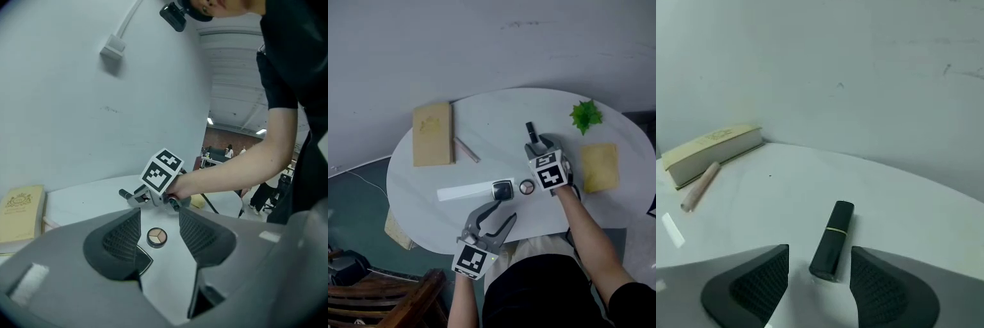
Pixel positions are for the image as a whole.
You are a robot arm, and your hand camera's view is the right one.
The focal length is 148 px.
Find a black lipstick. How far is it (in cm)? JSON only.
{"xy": [831, 240], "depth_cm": 11.7}
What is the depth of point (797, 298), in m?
0.10
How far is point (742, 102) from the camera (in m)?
0.34
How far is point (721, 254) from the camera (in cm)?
12.3
